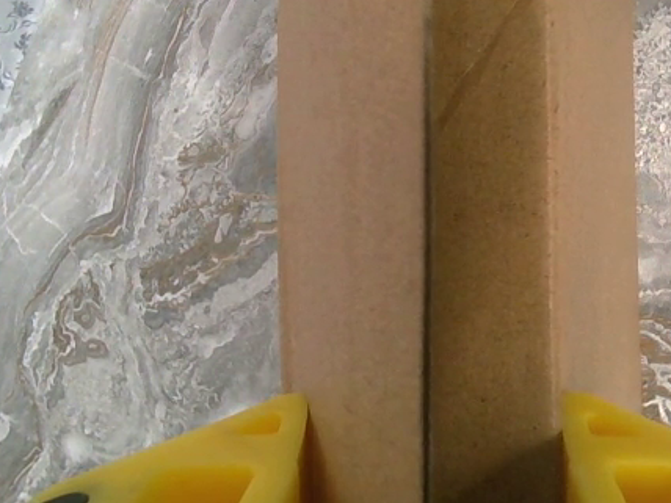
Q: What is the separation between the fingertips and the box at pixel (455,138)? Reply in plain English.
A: Distance from the claw tips to the box at pixel (455,138) is estimated at 4.6 centimeters.
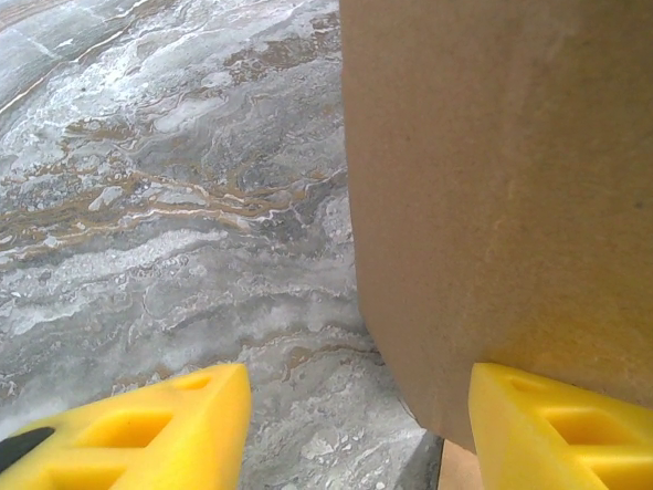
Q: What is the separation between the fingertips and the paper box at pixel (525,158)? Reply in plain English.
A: Distance from the claw tips to the paper box at pixel (525,158) is estimated at 6.0 centimeters.
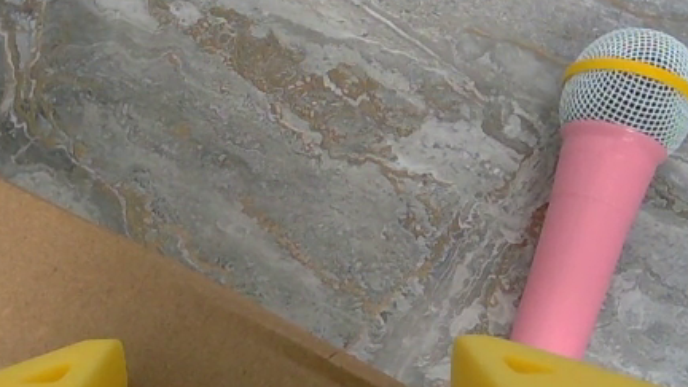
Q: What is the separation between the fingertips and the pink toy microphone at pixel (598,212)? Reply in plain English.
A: Distance from the claw tips to the pink toy microphone at pixel (598,212) is estimated at 18.2 centimeters.
